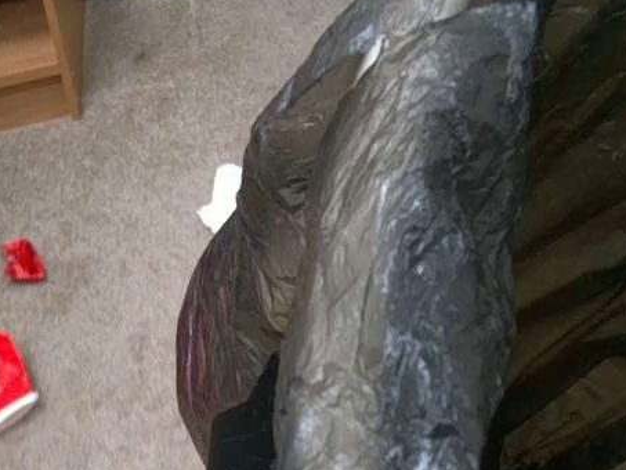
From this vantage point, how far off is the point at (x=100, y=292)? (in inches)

28.7

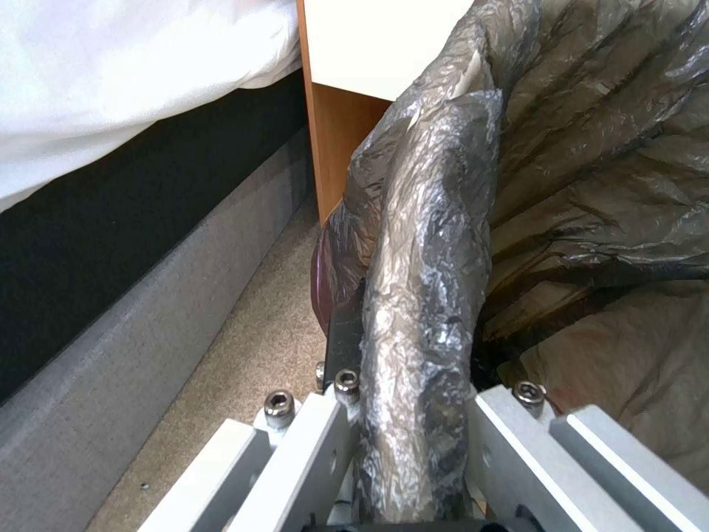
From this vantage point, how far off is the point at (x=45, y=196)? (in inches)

11.5

